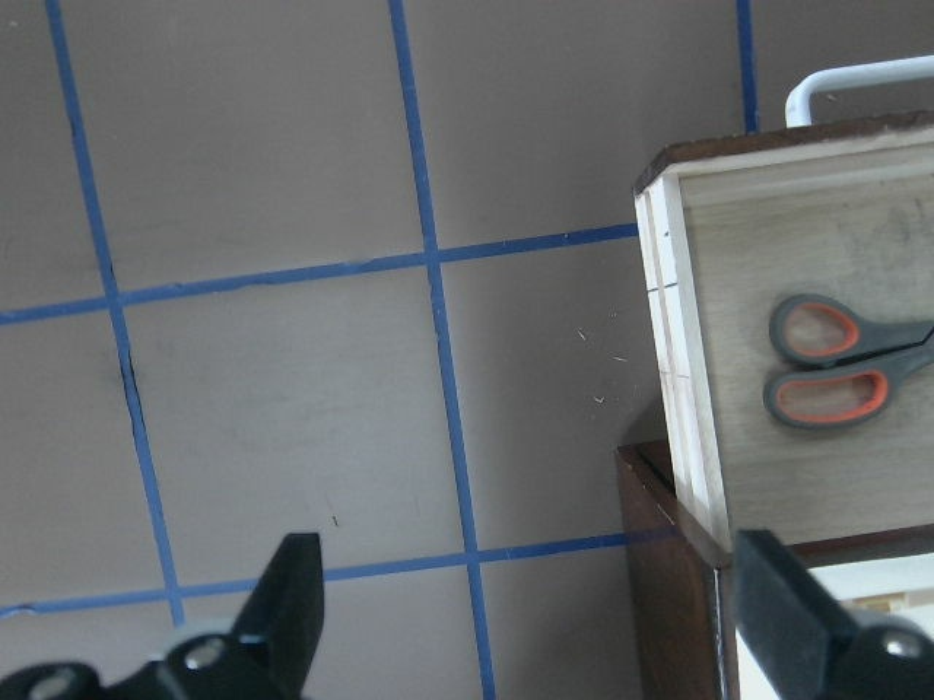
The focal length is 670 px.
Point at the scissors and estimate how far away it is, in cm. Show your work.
Position in the image: (864, 358)
Opposite edges: (844, 427), (854, 312)
Span in pixels = sqrt((854 - 844)^2 + (427 - 312)^2) = 115 px
Real span ≈ 6.5 cm
Distance from the camera = focal length * real span / span in pixels = 670 * 6.5 / 115 = 37.9 cm
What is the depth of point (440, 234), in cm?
50.0
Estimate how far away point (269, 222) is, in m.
0.499
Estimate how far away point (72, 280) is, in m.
0.507
